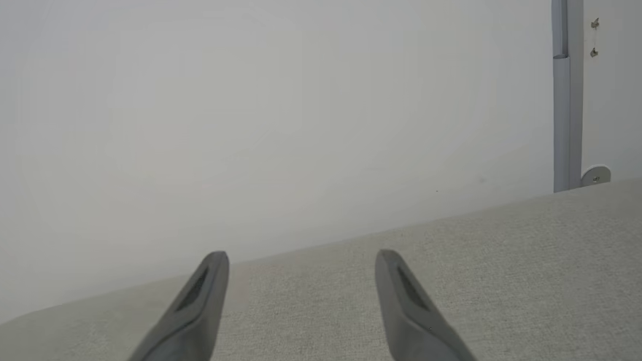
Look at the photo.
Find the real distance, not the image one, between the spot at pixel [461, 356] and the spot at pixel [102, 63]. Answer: 0.566 m
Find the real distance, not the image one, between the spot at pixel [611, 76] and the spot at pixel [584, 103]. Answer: 0.046 m
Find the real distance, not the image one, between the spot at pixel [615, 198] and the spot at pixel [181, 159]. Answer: 0.539 m
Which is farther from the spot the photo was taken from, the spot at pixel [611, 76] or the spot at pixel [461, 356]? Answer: the spot at pixel [611, 76]
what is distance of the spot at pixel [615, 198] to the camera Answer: 0.363 m
